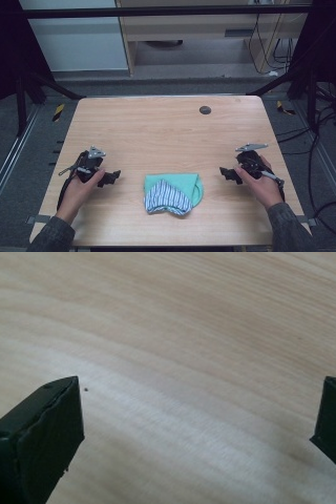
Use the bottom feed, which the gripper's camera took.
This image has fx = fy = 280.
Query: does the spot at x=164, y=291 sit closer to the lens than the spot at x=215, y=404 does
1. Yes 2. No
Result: 2
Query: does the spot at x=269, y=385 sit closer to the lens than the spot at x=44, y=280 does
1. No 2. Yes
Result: 2
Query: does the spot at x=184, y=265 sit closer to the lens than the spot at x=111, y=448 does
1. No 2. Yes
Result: 1
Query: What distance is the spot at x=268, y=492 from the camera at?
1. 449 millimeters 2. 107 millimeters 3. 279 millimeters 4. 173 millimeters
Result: 2
